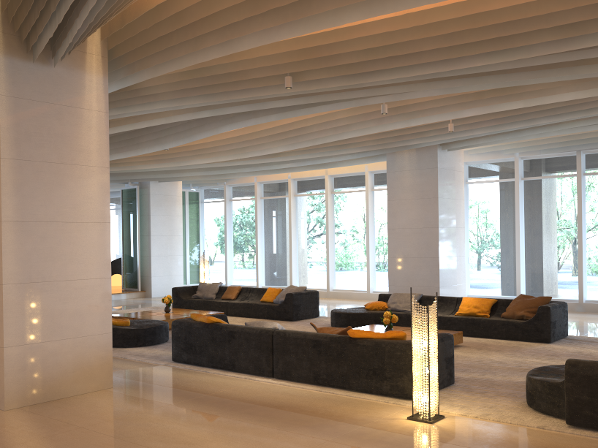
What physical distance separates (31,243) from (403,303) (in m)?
7.03

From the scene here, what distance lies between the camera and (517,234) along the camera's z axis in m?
14.9

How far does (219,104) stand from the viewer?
9.48 m

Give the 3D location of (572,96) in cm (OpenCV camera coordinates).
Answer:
(373, -174, 885)

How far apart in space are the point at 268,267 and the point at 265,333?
1249 cm

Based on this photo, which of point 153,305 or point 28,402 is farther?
point 153,305

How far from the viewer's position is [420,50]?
706 centimetres

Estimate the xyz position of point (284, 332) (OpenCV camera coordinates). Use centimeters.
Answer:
(-17, 126, 751)

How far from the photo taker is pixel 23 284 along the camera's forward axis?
6.57 meters

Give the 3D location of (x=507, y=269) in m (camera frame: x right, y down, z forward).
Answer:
(4.94, 1.07, 15.29)

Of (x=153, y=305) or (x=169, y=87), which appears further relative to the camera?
(x=153, y=305)

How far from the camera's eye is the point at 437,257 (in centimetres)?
1353

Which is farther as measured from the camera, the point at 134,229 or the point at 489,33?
the point at 134,229

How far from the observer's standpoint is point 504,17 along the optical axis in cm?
640

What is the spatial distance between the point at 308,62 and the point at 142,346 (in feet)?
17.1

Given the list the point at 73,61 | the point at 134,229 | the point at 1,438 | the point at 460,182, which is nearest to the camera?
the point at 1,438

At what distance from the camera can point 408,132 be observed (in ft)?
41.0

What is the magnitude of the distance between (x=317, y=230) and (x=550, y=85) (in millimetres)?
10687

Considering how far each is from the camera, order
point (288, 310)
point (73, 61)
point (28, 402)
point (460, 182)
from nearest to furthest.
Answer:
point (28, 402)
point (73, 61)
point (288, 310)
point (460, 182)

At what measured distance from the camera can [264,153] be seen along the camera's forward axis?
1397 cm

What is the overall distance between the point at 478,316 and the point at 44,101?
7484 millimetres

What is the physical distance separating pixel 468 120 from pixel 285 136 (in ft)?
11.5

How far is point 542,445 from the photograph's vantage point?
16.5 feet
